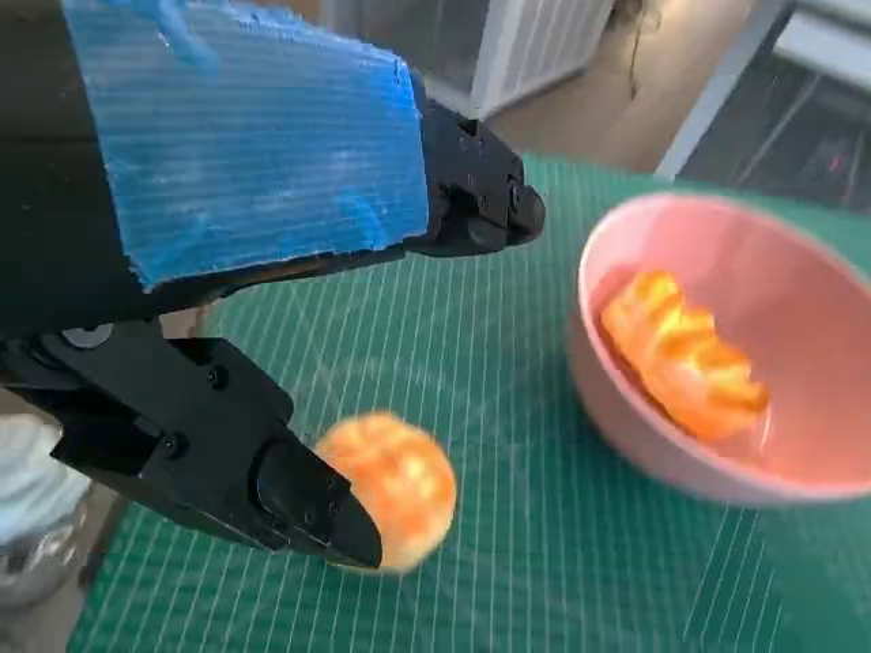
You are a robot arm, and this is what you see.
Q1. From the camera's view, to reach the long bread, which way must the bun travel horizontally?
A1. Right

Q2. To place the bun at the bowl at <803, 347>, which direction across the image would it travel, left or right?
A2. Right

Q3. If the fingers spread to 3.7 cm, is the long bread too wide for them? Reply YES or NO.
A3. YES

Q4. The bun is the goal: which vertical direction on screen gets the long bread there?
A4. Down

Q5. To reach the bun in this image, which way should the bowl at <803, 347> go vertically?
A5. Down

